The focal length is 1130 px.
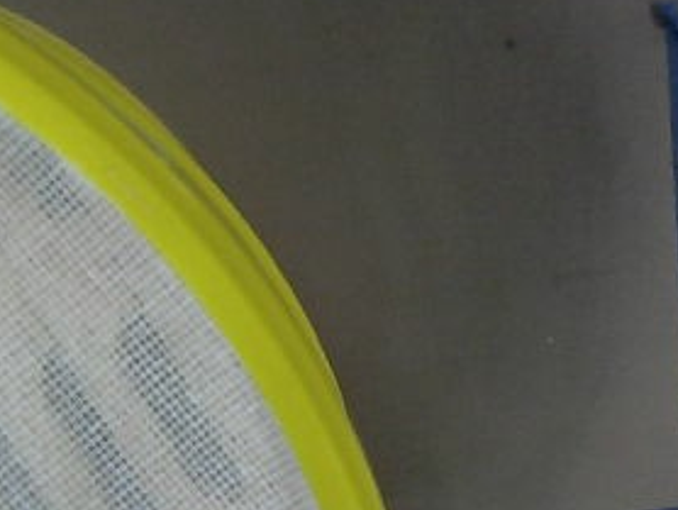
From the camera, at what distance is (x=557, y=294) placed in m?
0.284

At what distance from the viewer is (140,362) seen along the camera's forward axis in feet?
0.534

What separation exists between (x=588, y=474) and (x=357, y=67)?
11.9 centimetres

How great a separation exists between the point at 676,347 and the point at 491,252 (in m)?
0.054

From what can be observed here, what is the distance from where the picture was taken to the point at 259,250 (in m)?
0.143

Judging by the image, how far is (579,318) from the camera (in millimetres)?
286

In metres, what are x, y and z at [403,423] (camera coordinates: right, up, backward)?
(0.016, -0.043, -0.286)

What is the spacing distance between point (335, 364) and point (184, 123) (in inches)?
2.76

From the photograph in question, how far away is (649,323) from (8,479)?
17.4 cm

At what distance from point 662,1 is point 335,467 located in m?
0.184

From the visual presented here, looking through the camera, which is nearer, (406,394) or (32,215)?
(32,215)

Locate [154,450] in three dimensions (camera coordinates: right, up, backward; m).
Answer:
(-0.027, -0.029, -0.166)

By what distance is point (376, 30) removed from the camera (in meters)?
0.273

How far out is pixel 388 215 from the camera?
0.916 ft

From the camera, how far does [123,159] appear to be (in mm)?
125

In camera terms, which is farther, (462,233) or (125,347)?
(462,233)

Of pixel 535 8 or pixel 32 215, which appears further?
pixel 535 8

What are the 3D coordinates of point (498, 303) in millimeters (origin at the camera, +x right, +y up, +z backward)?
(40, -12, -284)

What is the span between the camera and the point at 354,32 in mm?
273

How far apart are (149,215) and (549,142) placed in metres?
0.170

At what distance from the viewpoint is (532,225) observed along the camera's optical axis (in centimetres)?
28.2
